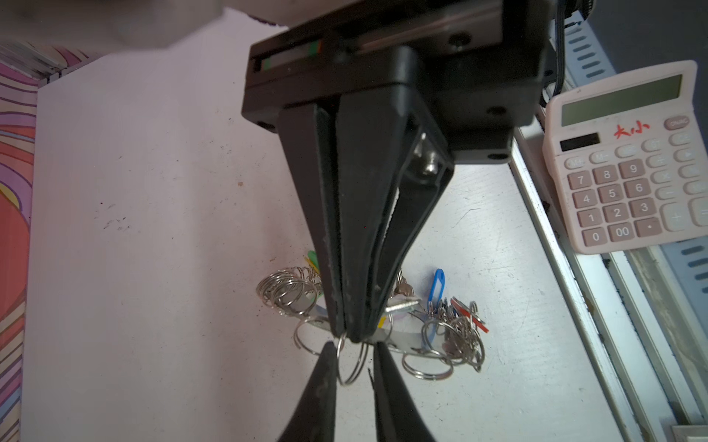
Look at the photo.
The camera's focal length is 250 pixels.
Q1. Estimate the distance from the camera to the surface at <619, 378>. Answer in cm.
A1. 22.7 cm

Q2. how far away is the surface at <271, 107> from the camera in this shot
Answer in cm.
A2. 8.9 cm

Q3. How far is the surface at <544, 386> from me, looking through this camera? Answer in cm.
A3. 23.3 cm

Q4. Depth to the surface at <339, 111>, please. Answer in cm.
A4. 7.4 cm

Q5. What depth does the camera see the surface at <281, 108> at? Answer in cm.
A5. 8.8 cm

Q6. Need the farther of the surface at <183, 149> and the surface at <351, 79> from the camera.
A6. The surface at <183, 149>

